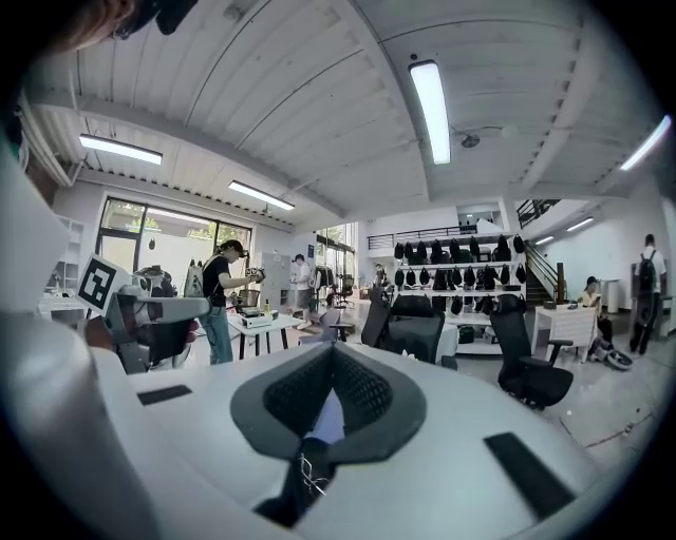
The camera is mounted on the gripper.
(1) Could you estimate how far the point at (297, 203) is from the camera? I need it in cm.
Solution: Somewhere near 338.2 cm.
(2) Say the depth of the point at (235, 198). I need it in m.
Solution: Maybe 3.032 m.
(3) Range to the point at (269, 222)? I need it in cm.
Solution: Roughly 419.0 cm from the viewpoint.
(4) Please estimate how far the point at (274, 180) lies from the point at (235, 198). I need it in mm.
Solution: Looks like 1520 mm.
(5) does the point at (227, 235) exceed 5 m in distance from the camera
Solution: no
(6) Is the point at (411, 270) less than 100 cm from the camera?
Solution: no
